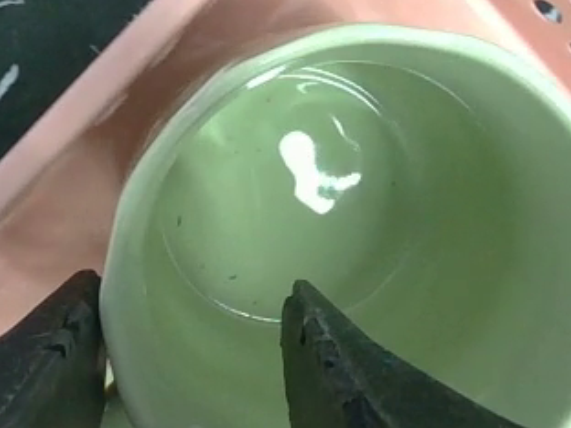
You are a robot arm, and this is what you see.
Operator: what is distance of point (440, 326) to the camera
Answer in a sentence.
Robot: It's roughly 179 mm from the lens.
Operator: From the camera's point of view, which is nearer: point (348, 48) or point (79, 247)? Answer in a sentence.
Robot: Pretty sure it's point (348, 48).
Operator: What depth would a depth sensor at the camera report for point (430, 158)? Tell me briefly.
Robot: 191 mm from the camera.
Operator: Quick one: depth of point (72, 46)? Answer in a sentence.
Robot: The depth is 196 mm.
Operator: How far back from the lens is point (418, 112)? Tell me briefly.
Robot: Around 183 mm.
Operator: What distance is point (441, 125) from the camera at? Answer in a sentence.
Robot: The depth is 176 mm.
